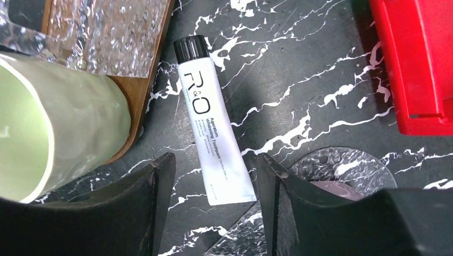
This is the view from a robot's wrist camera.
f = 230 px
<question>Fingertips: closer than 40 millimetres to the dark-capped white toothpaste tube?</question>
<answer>nope</answer>
